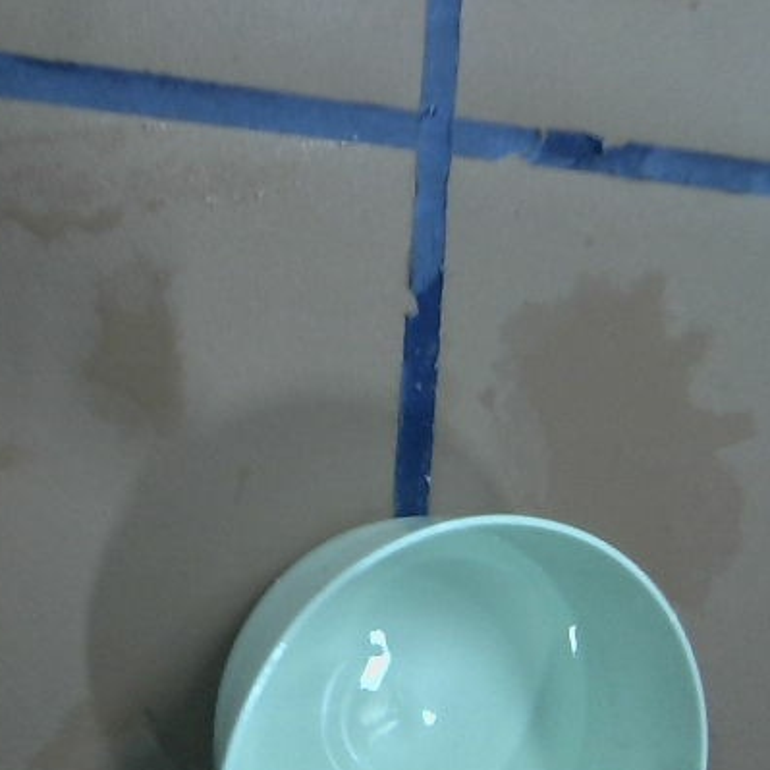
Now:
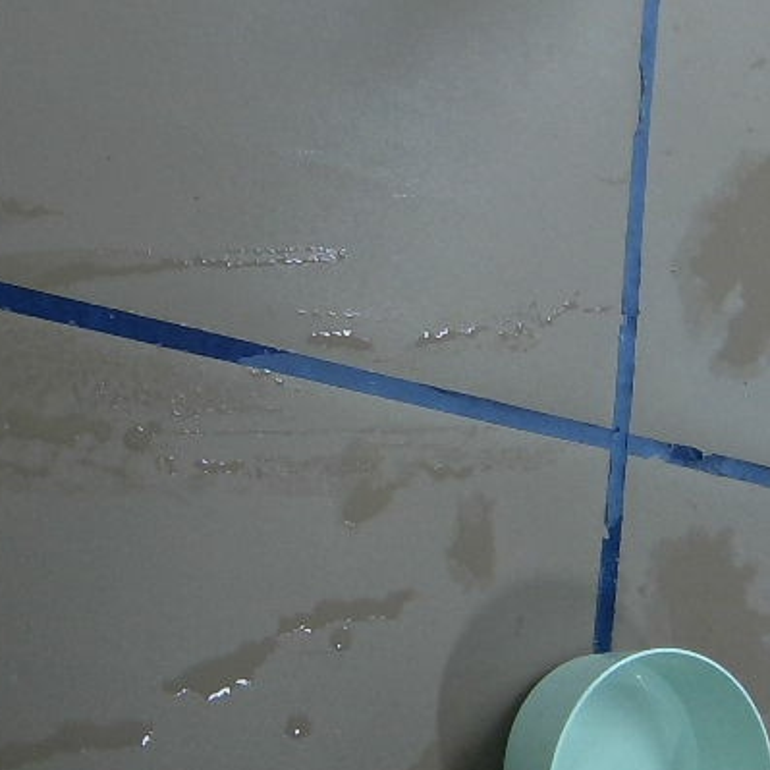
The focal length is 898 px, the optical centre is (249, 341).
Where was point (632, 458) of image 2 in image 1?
[461, 163]
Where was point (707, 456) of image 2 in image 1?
[614, 148]
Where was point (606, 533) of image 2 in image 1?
[413, 304]
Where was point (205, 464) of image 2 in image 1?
out of view
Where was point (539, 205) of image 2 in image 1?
out of view
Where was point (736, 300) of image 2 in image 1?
out of view
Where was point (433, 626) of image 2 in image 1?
[61, 506]
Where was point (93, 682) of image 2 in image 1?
out of view
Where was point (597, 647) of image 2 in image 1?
[399, 505]
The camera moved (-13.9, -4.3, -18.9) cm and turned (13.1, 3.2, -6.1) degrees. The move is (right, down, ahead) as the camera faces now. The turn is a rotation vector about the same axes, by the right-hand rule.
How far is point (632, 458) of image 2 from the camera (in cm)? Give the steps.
Same point in image 1: (461, 163)
Lens distortion: small
With the camera's turn undone = (461, 163) rotated by (-13.1, -3.2, 6.1) degrees = (412, 391)
Parallax in x = 412 − 632 = -220 px
Pixels from centre = 412 − 249 = 163 px
Depth = (focal length × move right − pixels from centre × move ahead) ÷ parallax = (898 × (-13.9) − 163 × (-18.9)) ÷ (-220) = (-12482.2 − (-3080.7)) ÷ (-220) = -9401.5 ÷ (-220) = 42.7 cm
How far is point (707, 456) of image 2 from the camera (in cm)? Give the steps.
Same point in image 1: (614, 148)
Lens distortion: small
With the camera's turn undone = (614, 148) rotated by (-13.1, -3.2, 6.1) degrees = (558, 393)
Parallax in x = 558 − 707 = -149 px
Pixels from centre = 558 − 249 = 309 px
Depth = (focal length × move right − pixels from centre × move ahead) ÷ parallax = (898 × (-13.9) − 309 × (-18.9)) ÷ (-149) = (-12482.2 − (-5840.1)) ÷ (-149) = -6642.1 ÷ (-149) = 44.6 cm
